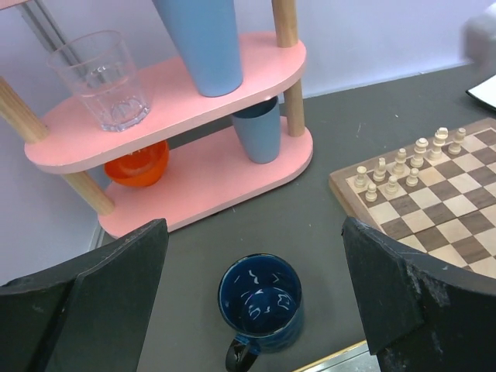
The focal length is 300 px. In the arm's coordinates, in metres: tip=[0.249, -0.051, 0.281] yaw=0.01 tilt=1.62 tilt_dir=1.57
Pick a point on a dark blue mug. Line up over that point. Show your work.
Dark blue mug: at (260, 298)
Spot straight below the gripper: (299, 362)
Error right in the image ≈ -0.039 m
Error up in the image ≈ 0.069 m
Image right, in the arm's axes = (cos(yaw), sin(yaw)) = (cos(0.01), sin(0.01)) = (1.000, 0.010)
Image up, in the arm's axes = (-sin(yaw), cos(yaw)) = (-0.010, 1.000)
Move = error right × image right + error up × image up = -0.039 × (1.000, 0.010) + 0.069 × (-0.010, 1.000) = (-0.040, 0.069) m
Target = tip + move = (0.249, -0.051) + (-0.040, 0.069) = (0.209, 0.018) m
Distance to move = √((-0.040)² + 0.069²) = 0.080 m
Lined up before moving (within 0.02 m)? 0.080 ≥ 0.02, so no
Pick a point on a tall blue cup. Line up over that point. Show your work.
Tall blue cup: at (257, 123)
Spot straight below the gripper: (299, 362)
Error right in the image ≈ -0.022 m
Error up in the image ≈ 0.279 m
Image right, in the arm's axes = (cos(yaw), sin(yaw)) = (cos(0.01), sin(0.01)) = (1.000, 0.010)
Image up, in the arm's axes = (-sin(yaw), cos(yaw)) = (-0.010, 1.000)
Move = error right × image right + error up × image up = -0.022 × (1.000, 0.010) + 0.279 × (-0.010, 1.000) = (-0.025, 0.279) m
Target = tip + move = (0.249, -0.051) + (-0.025, 0.279) = (0.224, 0.228) m
Distance to move = √((-0.025)² + 0.279²) = 0.280 m
Lined up before moving (within 0.02 m)? 0.280 ≥ 0.02, so no
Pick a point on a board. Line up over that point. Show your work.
Board: at (443, 216)
Spot straight below the gripper: (299, 362)
Error right in the image ≈ 0.206 m
Error up in the image ≈ 0.154 m
Image right, in the arm's axes = (cos(yaw), sin(yaw)) = (cos(0.01), sin(0.01)) = (1.000, 0.010)
Image up, in the arm's axes = (-sin(yaw), cos(yaw)) = (-0.010, 1.000)
Move = error right × image right + error up × image up = 0.206 × (1.000, 0.010) + 0.154 × (-0.010, 1.000) = (0.204, 0.156) m
Target = tip + move = (0.249, -0.051) + (0.204, 0.156) = (0.453, 0.105) m
Distance to move = √(0.204² + 0.156²) = 0.257 m
Lined up before moving (within 0.02 m)? 0.257 ≥ 0.02, so no
